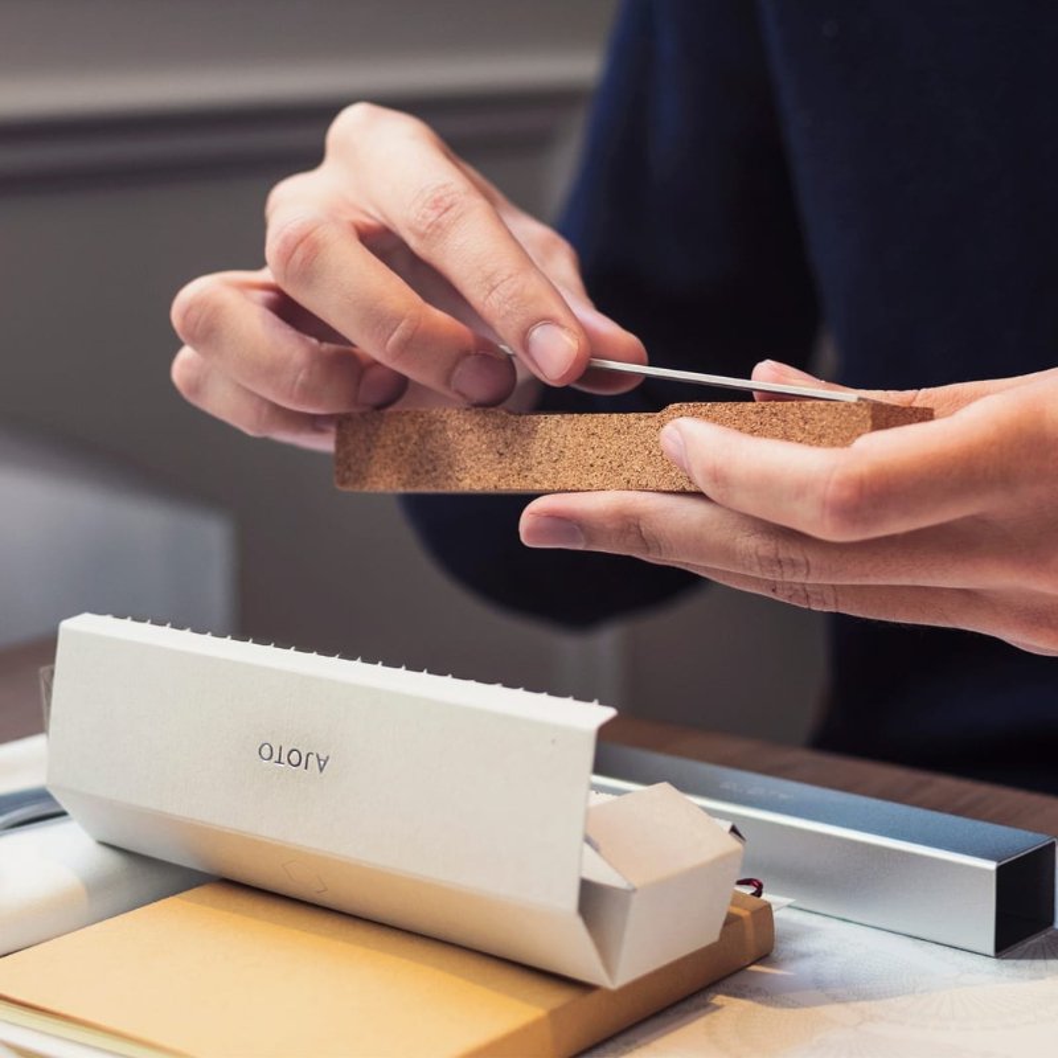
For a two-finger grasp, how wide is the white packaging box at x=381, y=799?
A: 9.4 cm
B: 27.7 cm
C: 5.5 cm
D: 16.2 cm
C
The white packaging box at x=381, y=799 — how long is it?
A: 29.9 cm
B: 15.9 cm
B
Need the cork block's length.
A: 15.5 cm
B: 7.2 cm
A
